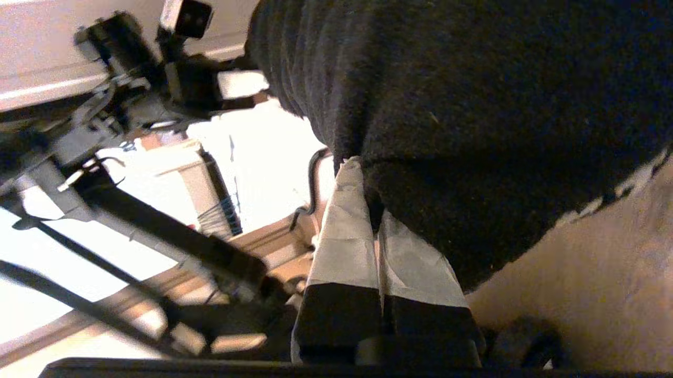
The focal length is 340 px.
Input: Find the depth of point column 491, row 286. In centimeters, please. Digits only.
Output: 69.1
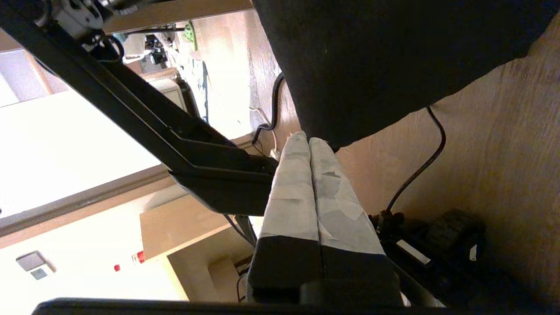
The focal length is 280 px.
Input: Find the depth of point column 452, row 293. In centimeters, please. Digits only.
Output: 46.3
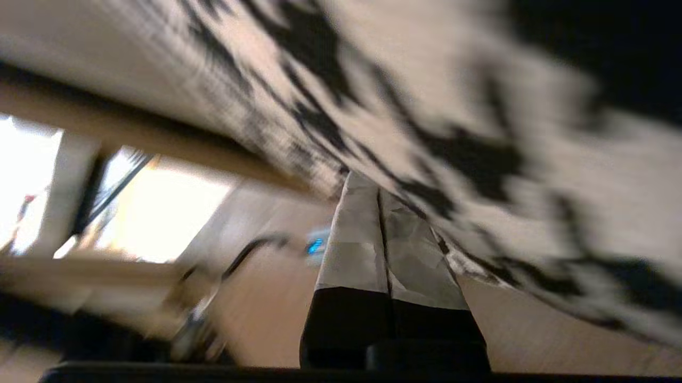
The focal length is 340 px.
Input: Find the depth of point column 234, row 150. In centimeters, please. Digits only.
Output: 63.2
